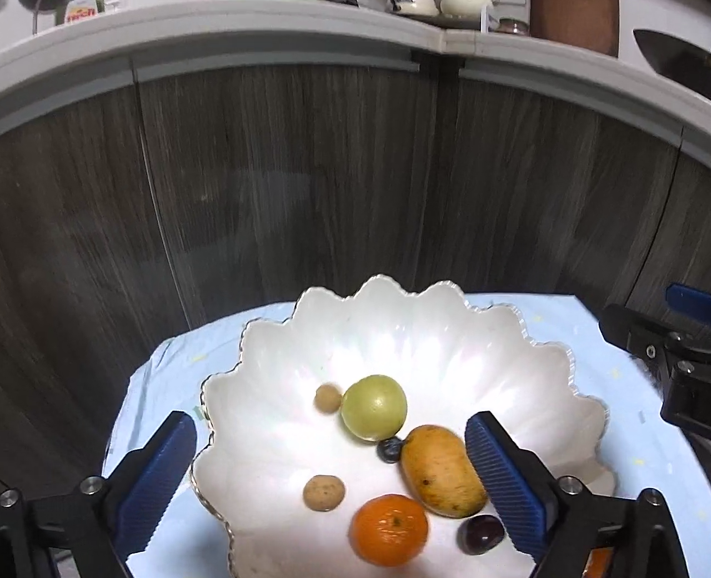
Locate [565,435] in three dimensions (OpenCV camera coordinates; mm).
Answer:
(163, 106, 207)

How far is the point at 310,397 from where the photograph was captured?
0.26m

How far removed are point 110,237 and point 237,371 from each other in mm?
196

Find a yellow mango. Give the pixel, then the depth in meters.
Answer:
(443,472), 0.187 meters

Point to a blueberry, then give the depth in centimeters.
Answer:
(390, 449), 22.2 centimeters

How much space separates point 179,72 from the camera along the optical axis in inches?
9.51

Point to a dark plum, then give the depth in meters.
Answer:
[480,534], 0.160 meters

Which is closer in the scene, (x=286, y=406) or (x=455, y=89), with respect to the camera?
(x=286, y=406)

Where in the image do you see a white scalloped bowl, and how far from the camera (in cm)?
(274, 330), 25.5 cm

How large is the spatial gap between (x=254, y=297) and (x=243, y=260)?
0.193 feet

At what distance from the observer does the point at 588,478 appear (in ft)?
0.54

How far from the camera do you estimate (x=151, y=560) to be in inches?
5.56

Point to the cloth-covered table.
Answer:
(629,441)

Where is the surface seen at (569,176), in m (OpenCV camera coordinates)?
(0.293, -0.158, 0.383)

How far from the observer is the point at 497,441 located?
87mm

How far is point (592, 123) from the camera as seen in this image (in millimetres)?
324

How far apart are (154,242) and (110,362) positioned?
154 mm

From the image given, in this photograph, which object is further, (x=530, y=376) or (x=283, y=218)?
(x=283, y=218)

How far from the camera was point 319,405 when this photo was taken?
258mm

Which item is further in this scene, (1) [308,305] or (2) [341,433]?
(1) [308,305]

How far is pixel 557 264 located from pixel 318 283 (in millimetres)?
365

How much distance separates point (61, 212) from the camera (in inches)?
8.65

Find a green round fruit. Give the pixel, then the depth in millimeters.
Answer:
[374,406], 220 millimeters
